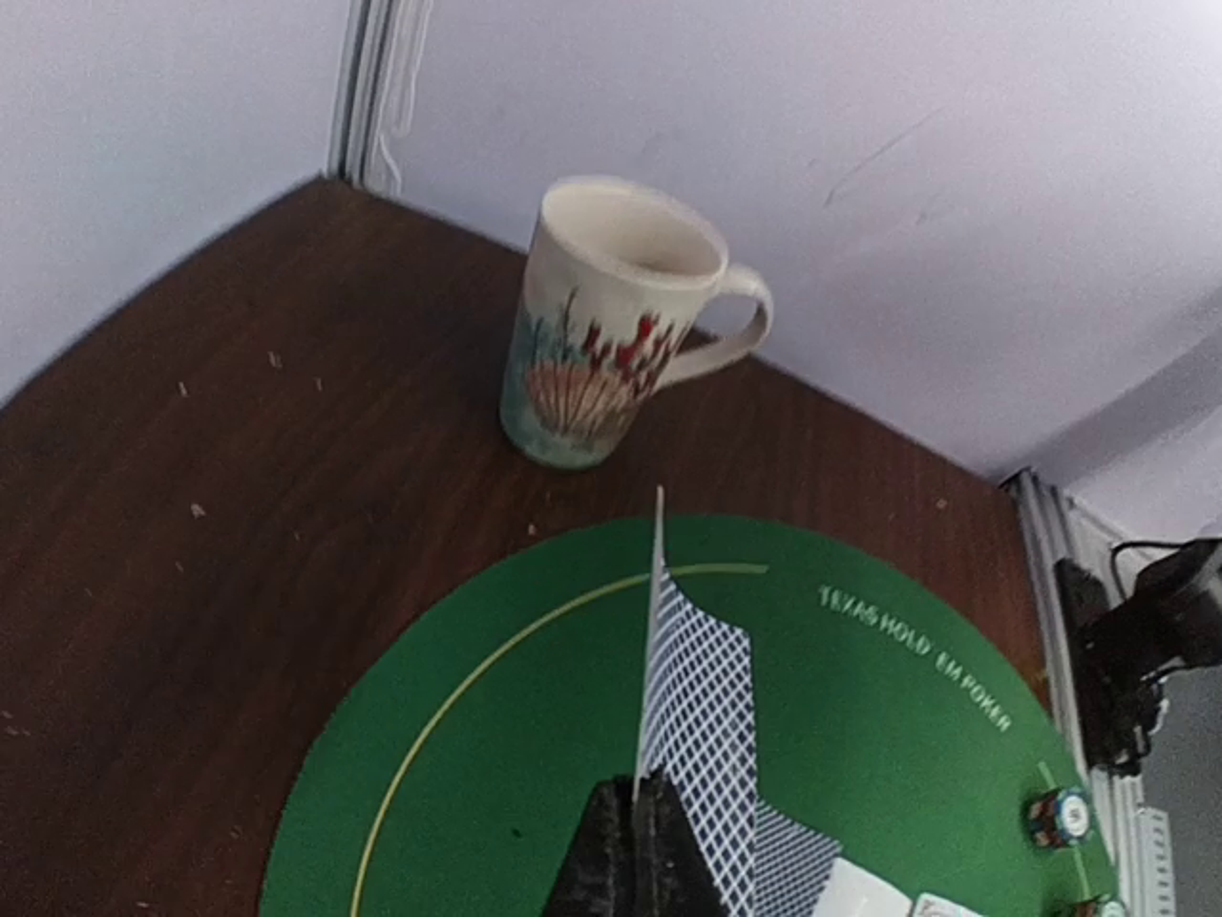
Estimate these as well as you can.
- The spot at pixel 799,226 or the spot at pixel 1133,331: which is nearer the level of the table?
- the spot at pixel 799,226
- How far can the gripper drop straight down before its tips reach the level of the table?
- ~6.6 inches
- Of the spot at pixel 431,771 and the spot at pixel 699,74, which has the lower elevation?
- the spot at pixel 431,771
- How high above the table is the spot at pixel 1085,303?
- ~6.9 inches
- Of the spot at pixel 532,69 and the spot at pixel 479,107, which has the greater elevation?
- the spot at pixel 532,69
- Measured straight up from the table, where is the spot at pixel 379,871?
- ~0.0 inches
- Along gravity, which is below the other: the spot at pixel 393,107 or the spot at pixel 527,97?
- the spot at pixel 393,107
